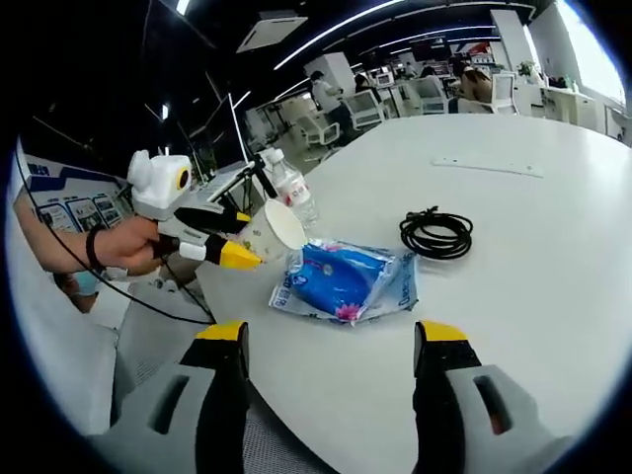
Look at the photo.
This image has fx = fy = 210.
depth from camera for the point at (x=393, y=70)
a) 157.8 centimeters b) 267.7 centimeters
b) 267.7 centimeters
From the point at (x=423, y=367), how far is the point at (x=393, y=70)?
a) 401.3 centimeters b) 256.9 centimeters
a) 401.3 centimeters
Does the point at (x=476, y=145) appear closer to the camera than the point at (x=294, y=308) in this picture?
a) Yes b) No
b) No
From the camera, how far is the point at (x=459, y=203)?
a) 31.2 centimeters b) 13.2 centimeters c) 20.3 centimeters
a) 31.2 centimeters
